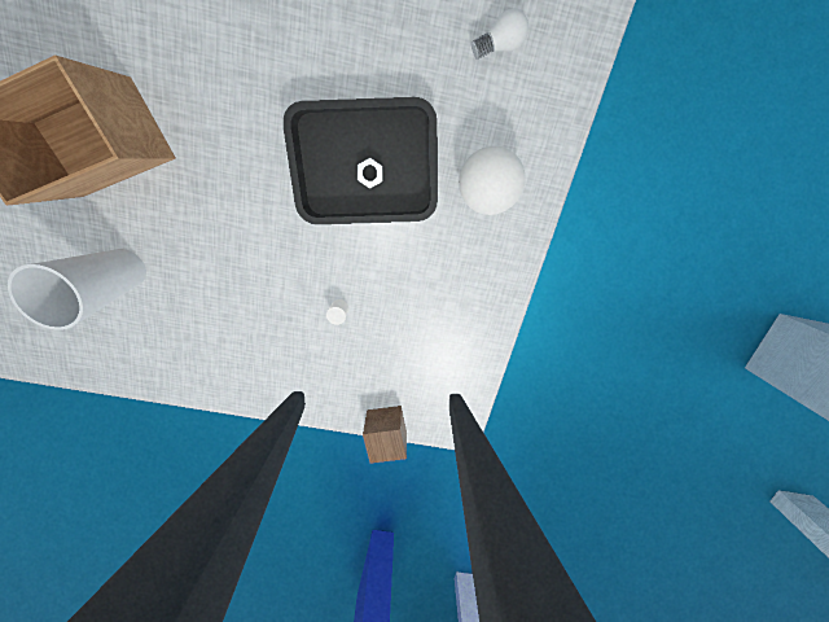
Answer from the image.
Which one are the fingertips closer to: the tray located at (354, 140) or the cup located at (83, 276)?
the tray
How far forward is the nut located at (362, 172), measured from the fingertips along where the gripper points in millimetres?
288 millimetres
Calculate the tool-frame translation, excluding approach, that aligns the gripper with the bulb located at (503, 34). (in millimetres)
right 99 millimetres; up 204 millimetres
